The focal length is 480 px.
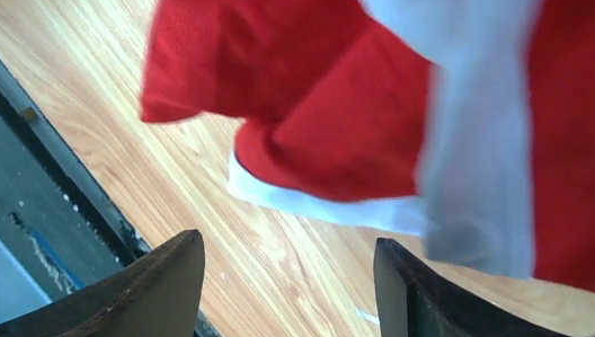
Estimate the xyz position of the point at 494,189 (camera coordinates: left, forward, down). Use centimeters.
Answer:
(-4.8, 11.6, 0.5)

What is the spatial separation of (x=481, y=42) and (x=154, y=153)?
0.154 meters

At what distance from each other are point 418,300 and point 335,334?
0.423 feet

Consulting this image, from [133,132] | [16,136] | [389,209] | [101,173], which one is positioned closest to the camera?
[389,209]

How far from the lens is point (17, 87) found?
0.270m

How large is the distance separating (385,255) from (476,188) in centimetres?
2.7

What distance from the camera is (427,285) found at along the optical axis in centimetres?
9.6

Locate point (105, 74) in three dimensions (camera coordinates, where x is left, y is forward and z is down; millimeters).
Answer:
(81, 207, -39)

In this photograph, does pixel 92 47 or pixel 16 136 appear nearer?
pixel 92 47

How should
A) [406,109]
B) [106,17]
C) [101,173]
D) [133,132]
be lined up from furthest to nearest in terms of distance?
1. [101,173]
2. [133,132]
3. [106,17]
4. [406,109]

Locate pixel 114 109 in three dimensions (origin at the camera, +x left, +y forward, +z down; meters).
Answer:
(0.081, 0.215, -0.026)

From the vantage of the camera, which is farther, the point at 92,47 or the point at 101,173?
the point at 101,173

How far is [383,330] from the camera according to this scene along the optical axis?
124 mm

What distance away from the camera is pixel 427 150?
0.124 m

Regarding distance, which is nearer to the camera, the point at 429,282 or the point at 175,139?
the point at 429,282

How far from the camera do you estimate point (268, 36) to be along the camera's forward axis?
4.71 inches

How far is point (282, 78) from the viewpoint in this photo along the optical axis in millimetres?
127

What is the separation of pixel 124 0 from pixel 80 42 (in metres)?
0.037

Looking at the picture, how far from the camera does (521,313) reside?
0.152 metres

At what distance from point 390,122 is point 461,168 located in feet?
0.069

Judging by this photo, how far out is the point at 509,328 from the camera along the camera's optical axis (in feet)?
0.237

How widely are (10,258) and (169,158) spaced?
0.229 metres

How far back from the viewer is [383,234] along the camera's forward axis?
6.60 inches
